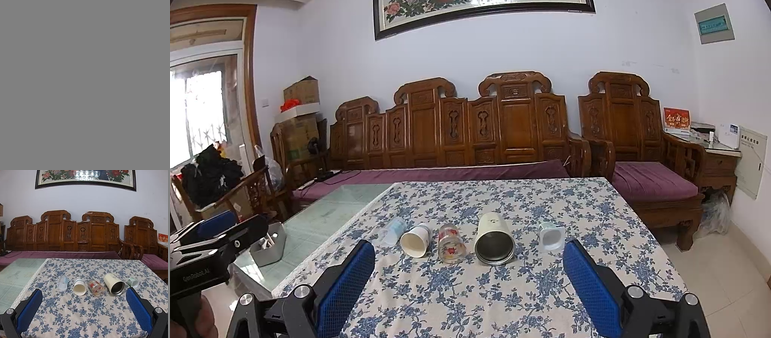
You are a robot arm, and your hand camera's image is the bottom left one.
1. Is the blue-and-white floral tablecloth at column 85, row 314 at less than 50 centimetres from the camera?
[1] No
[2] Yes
[2]
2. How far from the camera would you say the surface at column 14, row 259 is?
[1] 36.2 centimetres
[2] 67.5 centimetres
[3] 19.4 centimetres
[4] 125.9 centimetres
[4]
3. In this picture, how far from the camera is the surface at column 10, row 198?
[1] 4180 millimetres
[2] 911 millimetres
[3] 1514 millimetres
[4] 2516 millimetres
[3]
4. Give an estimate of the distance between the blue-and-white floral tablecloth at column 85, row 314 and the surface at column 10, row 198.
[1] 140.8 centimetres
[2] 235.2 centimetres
[2]
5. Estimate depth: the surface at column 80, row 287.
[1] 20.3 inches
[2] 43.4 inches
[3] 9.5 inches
[1]
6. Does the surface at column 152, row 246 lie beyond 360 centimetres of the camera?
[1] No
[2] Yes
[1]
